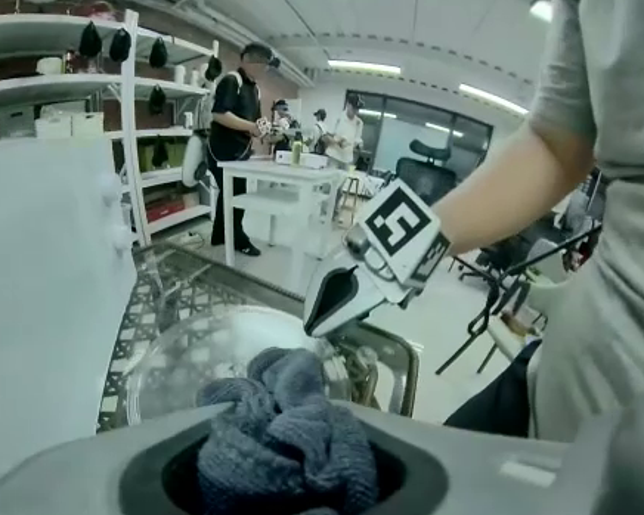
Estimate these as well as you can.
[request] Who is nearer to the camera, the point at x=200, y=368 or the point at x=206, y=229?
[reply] point at x=200, y=368
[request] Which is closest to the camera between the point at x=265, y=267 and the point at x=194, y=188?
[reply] point at x=265, y=267
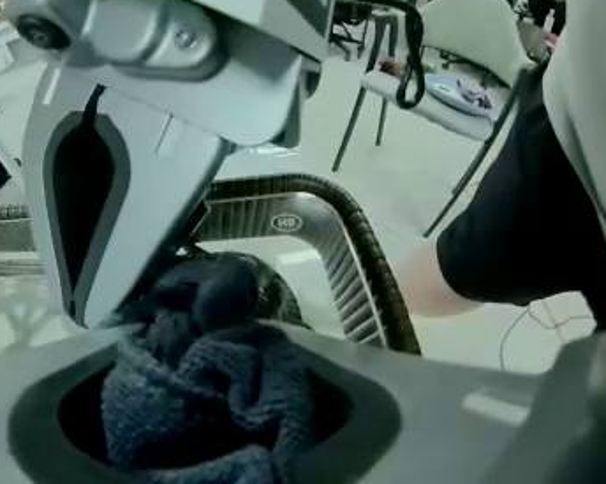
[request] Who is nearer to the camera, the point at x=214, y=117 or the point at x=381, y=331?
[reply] point at x=214, y=117
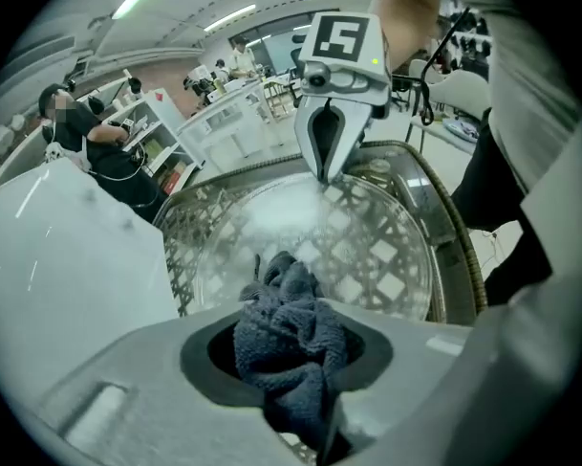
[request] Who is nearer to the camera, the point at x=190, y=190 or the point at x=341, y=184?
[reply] point at x=341, y=184
